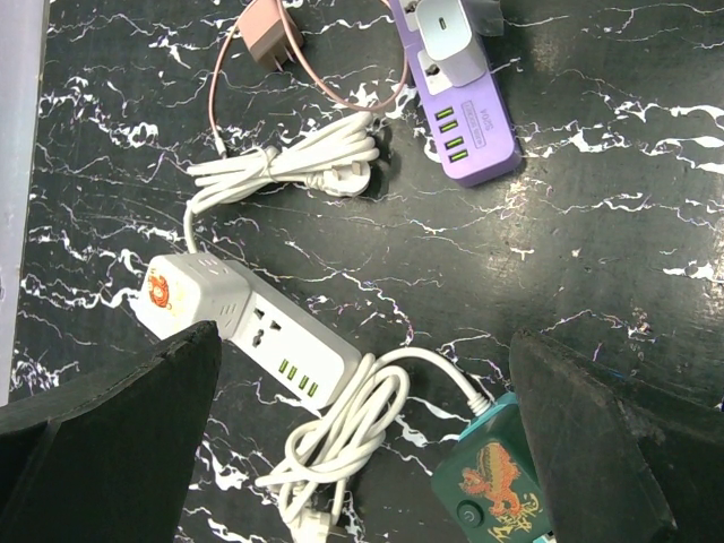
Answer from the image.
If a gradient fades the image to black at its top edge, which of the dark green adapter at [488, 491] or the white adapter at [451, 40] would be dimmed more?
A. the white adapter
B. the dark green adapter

A.

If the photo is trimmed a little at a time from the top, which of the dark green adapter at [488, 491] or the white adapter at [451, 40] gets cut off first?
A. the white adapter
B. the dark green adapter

A.

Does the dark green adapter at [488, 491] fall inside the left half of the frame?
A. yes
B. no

B.

